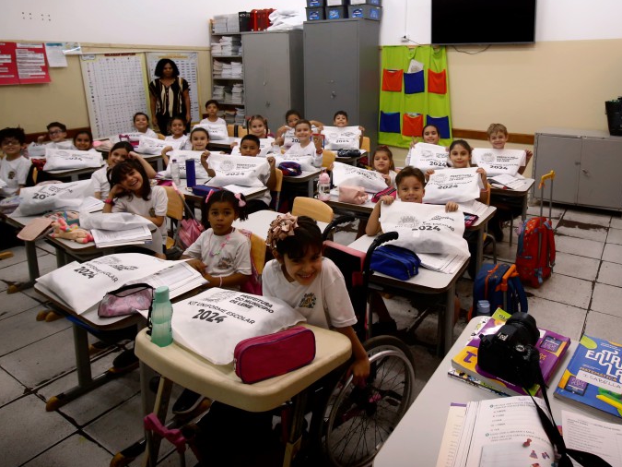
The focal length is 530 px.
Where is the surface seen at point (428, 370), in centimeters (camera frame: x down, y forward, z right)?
(69, 260, 59)

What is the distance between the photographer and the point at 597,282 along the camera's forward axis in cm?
360

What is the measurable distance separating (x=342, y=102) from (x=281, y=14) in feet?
5.66

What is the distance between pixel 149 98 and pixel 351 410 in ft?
21.7

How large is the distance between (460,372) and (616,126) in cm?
487

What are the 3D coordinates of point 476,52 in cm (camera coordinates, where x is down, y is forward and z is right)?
(-226, 636, 207)

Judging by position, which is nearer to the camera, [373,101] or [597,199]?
[597,199]

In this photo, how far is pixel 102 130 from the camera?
23.4ft

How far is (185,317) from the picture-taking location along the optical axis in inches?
61.6

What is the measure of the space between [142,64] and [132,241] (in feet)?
17.4

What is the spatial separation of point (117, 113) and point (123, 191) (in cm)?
446

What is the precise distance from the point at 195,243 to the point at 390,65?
5415 mm

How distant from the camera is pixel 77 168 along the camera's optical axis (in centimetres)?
488

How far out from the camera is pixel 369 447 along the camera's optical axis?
207cm

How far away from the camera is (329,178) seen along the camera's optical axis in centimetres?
399

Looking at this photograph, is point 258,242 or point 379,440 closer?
point 379,440

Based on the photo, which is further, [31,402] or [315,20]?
[315,20]

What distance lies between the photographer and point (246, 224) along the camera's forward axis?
309 cm

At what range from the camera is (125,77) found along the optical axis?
23.8 ft

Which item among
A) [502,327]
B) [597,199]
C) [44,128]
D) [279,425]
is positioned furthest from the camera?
[44,128]

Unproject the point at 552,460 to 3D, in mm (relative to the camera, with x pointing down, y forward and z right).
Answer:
(444, 988, 474)

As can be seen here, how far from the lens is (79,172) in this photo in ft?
15.9

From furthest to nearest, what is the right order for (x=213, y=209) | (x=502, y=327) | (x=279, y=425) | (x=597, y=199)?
(x=597, y=199)
(x=213, y=209)
(x=279, y=425)
(x=502, y=327)
